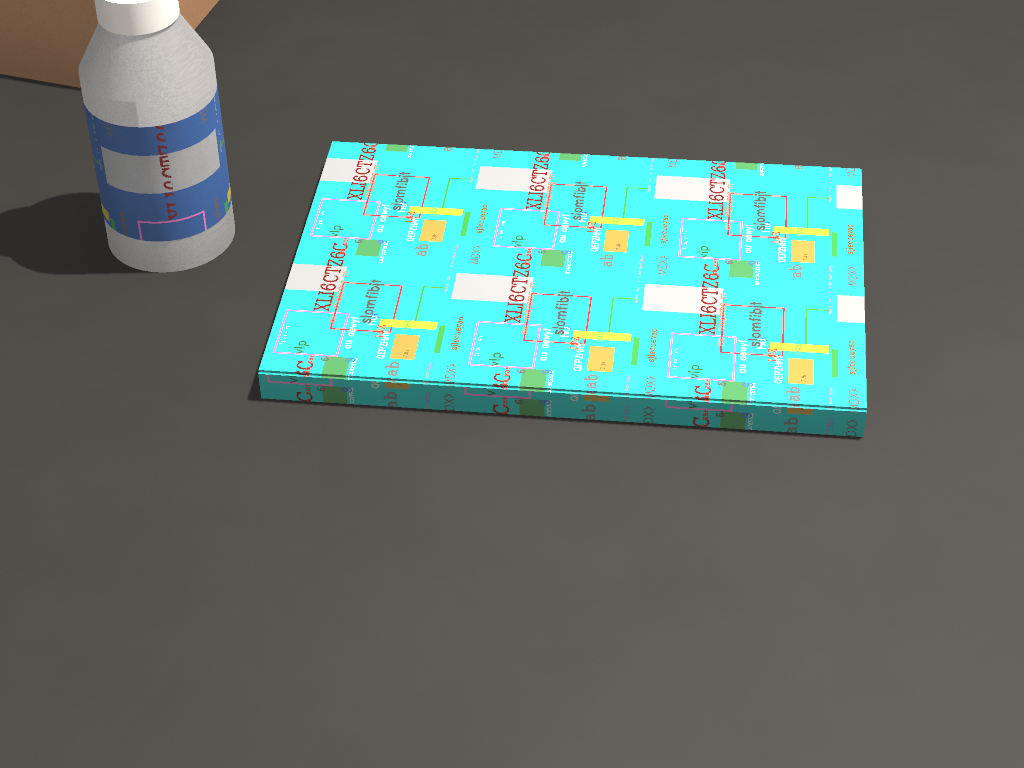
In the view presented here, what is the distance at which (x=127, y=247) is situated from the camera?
806 mm

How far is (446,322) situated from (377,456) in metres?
0.064

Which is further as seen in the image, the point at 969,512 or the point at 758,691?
the point at 969,512

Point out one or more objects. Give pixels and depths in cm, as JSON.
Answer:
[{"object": "bottle", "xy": [156, 137], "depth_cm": 76.9}]

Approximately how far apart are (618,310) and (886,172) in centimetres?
15.6

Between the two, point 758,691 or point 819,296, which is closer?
point 758,691

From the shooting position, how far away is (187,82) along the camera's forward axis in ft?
2.503

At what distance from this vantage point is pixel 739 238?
0.799 metres

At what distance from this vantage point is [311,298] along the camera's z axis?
77.4 centimetres

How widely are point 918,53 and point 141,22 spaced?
359 millimetres

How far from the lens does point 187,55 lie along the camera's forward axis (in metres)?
0.764

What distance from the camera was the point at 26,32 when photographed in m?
0.900

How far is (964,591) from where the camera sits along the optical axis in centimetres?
67.2

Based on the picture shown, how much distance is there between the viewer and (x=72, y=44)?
2.940 feet

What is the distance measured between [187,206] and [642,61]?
0.235m

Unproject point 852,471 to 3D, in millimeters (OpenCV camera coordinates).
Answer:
(118, 30, 716)

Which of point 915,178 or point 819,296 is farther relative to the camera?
point 915,178

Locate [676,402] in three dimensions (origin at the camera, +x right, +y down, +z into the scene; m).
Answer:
(0.058, 0.007, 0.729)
